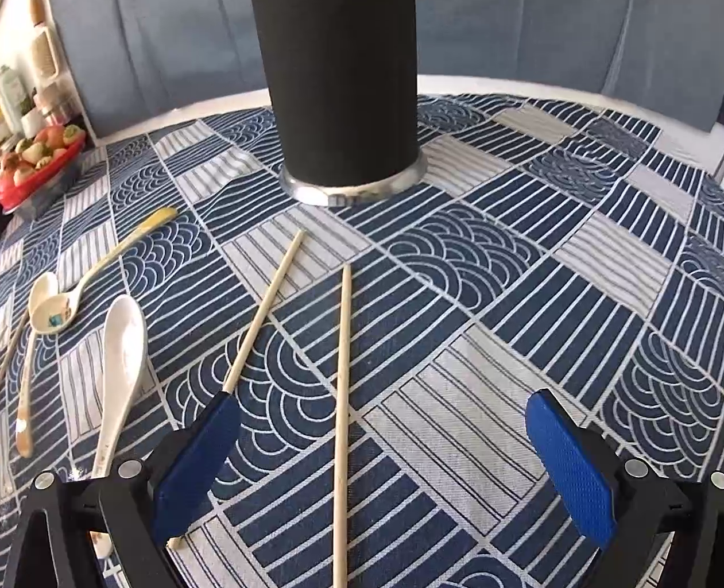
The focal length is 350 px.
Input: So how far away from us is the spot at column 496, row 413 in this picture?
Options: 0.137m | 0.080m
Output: 0.137m
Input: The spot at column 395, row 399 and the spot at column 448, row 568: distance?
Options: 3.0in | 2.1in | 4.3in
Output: 3.0in
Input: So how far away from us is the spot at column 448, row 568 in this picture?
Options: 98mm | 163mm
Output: 98mm
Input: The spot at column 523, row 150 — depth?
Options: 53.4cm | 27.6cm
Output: 27.6cm
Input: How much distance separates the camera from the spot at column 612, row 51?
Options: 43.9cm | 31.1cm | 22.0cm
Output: 31.1cm
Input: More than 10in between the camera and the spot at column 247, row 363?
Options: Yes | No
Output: No
